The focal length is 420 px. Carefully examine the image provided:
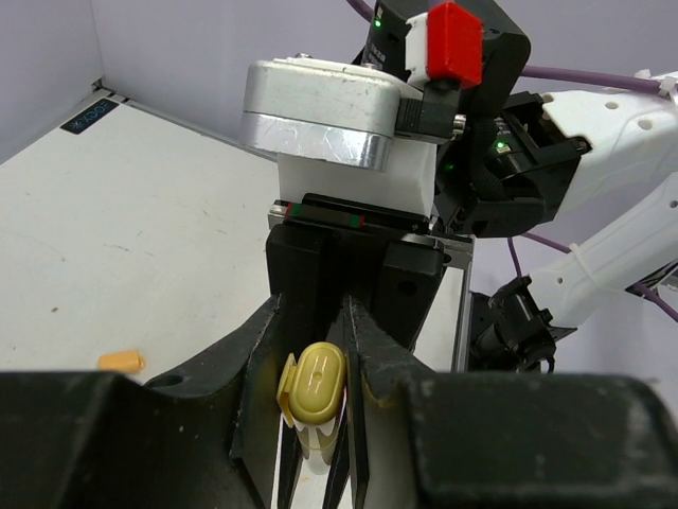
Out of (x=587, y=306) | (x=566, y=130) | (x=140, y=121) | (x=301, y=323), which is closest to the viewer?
(x=301, y=323)

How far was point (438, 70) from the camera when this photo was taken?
0.364 ft

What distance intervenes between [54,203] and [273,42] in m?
0.40

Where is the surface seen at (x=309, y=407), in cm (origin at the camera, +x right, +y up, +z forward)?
(-0.6, -3.9, 10.9)

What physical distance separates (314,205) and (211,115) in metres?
0.69

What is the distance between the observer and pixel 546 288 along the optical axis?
0.45 metres

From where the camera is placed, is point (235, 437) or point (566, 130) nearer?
point (235, 437)

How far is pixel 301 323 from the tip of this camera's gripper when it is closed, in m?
0.02

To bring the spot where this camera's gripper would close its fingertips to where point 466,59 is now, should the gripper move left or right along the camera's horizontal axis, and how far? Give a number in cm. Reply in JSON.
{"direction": "right", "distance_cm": 4.3}

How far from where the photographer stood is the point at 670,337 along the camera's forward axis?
2.245ft

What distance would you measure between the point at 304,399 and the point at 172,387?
4.8 cm

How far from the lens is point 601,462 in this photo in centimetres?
3.0

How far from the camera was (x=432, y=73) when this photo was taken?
0.11m

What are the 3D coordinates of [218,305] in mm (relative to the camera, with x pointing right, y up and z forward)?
(-144, -61, 534)

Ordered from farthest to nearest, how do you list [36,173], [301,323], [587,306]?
[36,173], [587,306], [301,323]

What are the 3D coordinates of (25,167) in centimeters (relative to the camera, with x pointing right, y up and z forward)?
(-44.4, 13.3, 59.9)

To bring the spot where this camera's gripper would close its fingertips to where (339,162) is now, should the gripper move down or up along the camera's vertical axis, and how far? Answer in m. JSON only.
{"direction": "up", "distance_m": 0.042}

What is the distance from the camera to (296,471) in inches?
6.96

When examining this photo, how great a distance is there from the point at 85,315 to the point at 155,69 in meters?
0.47

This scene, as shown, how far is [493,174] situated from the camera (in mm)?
230

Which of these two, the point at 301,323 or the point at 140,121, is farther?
the point at 140,121

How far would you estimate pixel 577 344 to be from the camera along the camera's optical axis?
630 mm

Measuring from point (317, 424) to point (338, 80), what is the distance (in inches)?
3.53

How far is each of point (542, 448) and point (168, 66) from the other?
32.77 inches

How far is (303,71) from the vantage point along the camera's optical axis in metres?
0.11

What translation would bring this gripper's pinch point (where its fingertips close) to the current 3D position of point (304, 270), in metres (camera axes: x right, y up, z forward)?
(-0.004, 0.012, 0.002)

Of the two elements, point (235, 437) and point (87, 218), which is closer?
point (235, 437)
